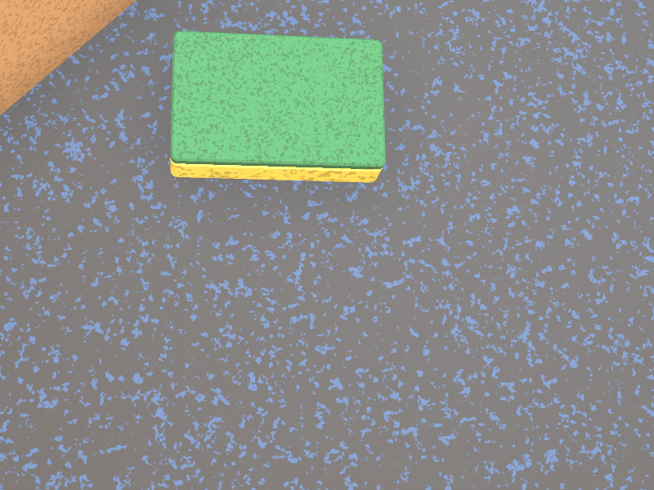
(1) depth of the sponge at (277, 107)
I need it in millimetres.
Solution: I'd estimate 525 mm.
(2) is the surface at (39, 15) closer than 300 mm to the camera
Write 1 for yes and 0 for no.
Solution: 0
(3) Let me know the depth of the surface at (225, 223). I need it in millimetres.
Solution: It's roughly 534 mm from the lens.
(4) How far away does the surface at (32, 371) sit from the point where this was shot? I need it in millimetres.
Solution: Its depth is about 504 mm.
